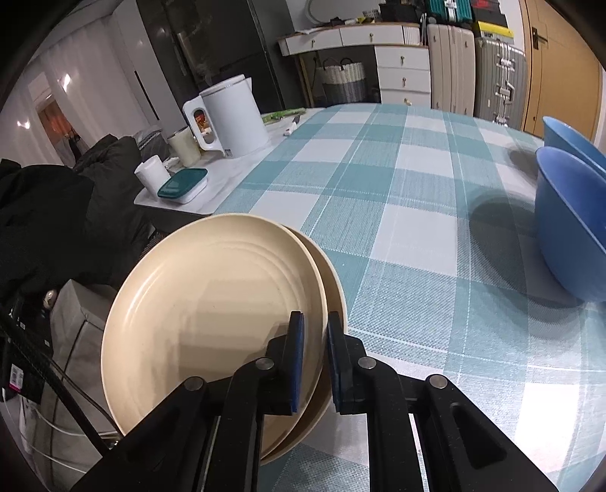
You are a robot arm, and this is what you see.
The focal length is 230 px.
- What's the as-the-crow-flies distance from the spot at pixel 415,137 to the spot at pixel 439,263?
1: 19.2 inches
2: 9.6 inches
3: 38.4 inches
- 2
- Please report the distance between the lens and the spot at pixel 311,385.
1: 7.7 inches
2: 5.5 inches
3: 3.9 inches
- 3
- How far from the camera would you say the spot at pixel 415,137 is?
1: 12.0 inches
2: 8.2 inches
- 1
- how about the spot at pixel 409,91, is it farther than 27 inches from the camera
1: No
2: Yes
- 2
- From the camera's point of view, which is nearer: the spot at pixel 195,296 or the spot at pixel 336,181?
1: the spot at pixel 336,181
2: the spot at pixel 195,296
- 2
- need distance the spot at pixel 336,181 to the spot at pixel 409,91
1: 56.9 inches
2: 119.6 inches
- 1
